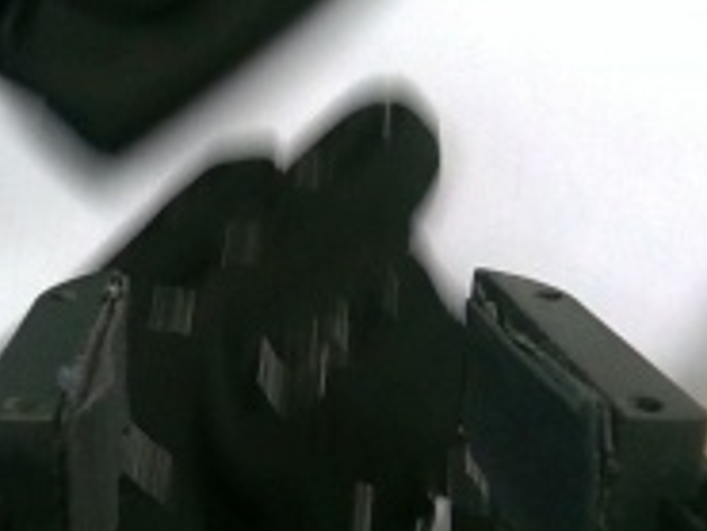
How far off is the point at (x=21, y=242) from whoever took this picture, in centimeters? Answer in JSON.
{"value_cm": 17.7}
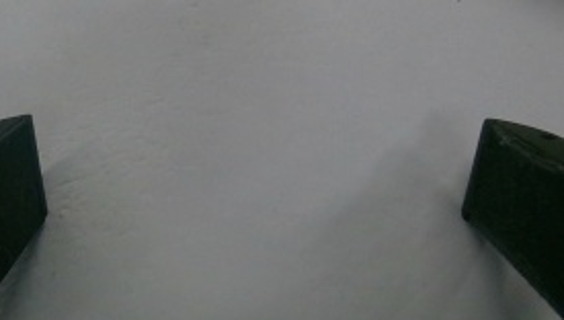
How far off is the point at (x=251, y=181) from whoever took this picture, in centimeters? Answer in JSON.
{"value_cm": 10.3}
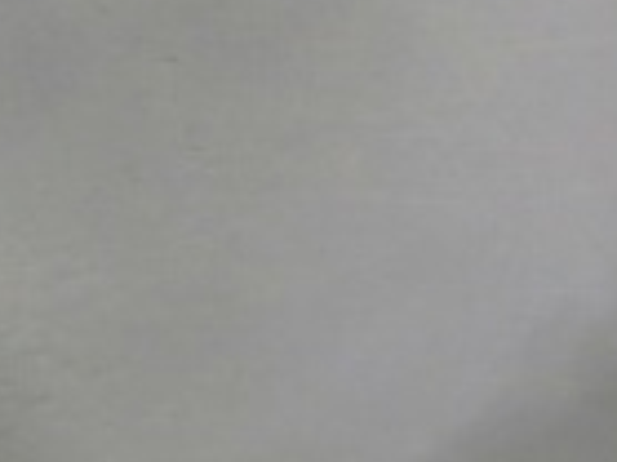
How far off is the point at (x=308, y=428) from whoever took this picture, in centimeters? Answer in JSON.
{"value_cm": 10.2}
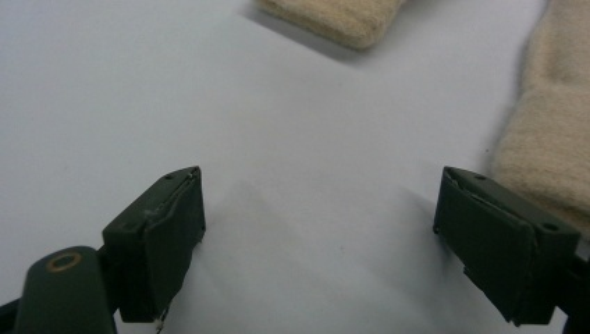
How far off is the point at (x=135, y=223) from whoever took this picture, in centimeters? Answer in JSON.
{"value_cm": 6.2}
